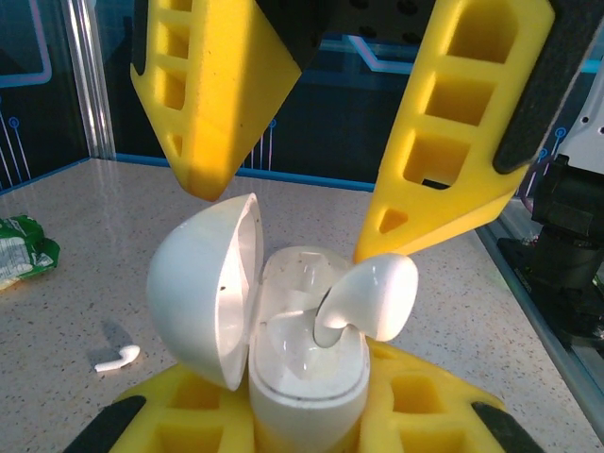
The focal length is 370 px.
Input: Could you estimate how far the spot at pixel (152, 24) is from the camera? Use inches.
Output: 3.7 in.
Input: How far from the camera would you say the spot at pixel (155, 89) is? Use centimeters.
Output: 9.8 cm.
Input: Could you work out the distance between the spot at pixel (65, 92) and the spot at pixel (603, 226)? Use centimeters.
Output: 83.9 cm.
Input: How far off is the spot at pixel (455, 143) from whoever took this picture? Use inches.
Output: 2.7 in.
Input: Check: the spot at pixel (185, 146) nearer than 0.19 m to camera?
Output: Yes.
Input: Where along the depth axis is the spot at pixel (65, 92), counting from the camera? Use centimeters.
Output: 68.1 cm.
